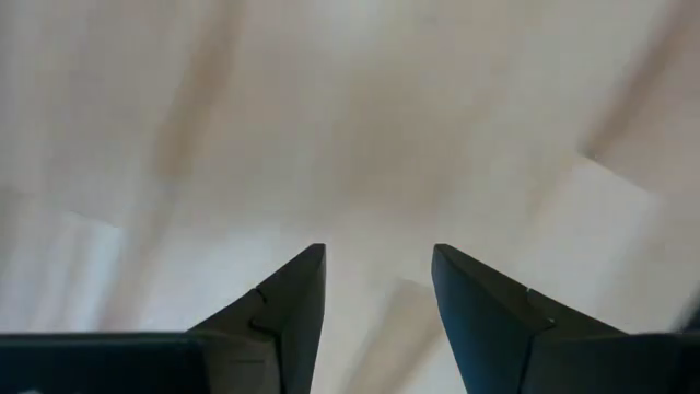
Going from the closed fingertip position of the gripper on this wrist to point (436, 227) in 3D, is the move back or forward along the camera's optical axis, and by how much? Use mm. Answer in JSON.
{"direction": "forward", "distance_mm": 23}

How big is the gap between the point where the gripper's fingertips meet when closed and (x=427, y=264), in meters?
0.034

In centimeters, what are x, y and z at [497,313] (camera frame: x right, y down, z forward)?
(2.8, 2.2, 6.9)

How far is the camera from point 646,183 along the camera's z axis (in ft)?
0.453

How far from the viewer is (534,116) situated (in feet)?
0.408

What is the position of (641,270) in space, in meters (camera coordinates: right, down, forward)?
(0.124, 0.030, 0.151)

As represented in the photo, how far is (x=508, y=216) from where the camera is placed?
0.135m

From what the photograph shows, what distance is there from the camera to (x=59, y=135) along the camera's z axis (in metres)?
0.108

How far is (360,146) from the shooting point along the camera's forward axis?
120 millimetres

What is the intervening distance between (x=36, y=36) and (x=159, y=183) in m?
0.051

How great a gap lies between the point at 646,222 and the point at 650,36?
0.072 m

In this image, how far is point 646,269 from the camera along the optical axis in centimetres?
15.1

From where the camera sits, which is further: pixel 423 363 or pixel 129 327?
pixel 423 363

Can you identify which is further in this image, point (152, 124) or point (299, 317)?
point (152, 124)

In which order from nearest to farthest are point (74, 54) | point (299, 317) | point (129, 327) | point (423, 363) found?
1. point (299, 317)
2. point (74, 54)
3. point (129, 327)
4. point (423, 363)

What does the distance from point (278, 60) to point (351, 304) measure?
92 mm

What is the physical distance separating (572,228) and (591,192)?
0.61 inches

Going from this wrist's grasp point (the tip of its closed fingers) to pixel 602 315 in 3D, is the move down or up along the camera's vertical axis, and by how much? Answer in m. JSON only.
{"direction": "down", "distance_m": 0.032}

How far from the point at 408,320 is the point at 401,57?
99mm

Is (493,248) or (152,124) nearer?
(152,124)

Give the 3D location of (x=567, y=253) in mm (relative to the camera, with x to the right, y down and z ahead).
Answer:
(88, 22, 143)

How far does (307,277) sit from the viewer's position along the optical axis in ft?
0.262

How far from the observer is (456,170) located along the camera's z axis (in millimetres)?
127

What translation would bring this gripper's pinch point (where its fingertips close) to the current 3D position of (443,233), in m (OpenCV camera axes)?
(0.024, -0.006, 0.024)

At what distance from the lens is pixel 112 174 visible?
0.371 ft

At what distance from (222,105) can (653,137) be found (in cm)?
15.6

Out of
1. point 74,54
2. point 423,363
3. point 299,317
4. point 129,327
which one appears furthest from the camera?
point 423,363
